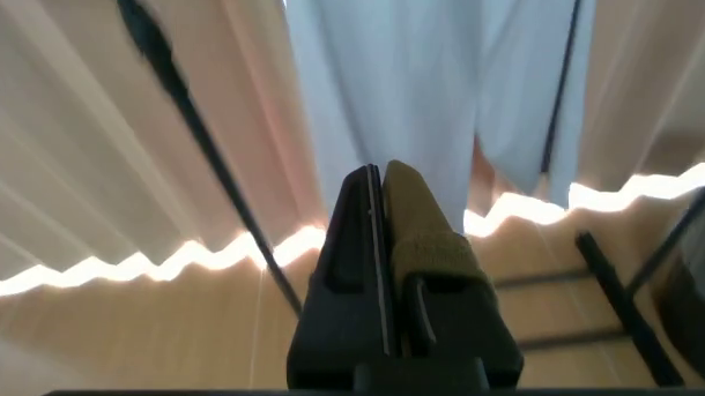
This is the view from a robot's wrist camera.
Question: distance camera the surface at <117, 231>
Reply in plain English.
Answer: It's 1061 mm away.

Question: the depth at the surface at <452, 60>? Reply in plain English.
Answer: Roughly 650 mm.

Question: Is the surface at <700, 285> less than 1400 mm away from where the picture was taken?
Answer: Yes.

Question: How far does the camera sit from the surface at <522, 102>? Reply in plain English.
Answer: I'd estimate 710 mm.

Question: How much distance lies between the surface at <522, 102> and the surface at <117, 231>, point to point? Reply in plain English.
Answer: 1088 mm

Question: Depth to the surface at <302, 23>, please. Reply in plain English.
Answer: Somewhere near 621 mm.

Question: Could you work out the distance between the surface at <302, 23> and the surface at <700, 285>? Reply in plain English.
Answer: Around 878 mm, point to point.

Question: How far from the surface at <452, 60> is the surface at <59, 328>? Reply in plain English.
Answer: Around 1289 mm.

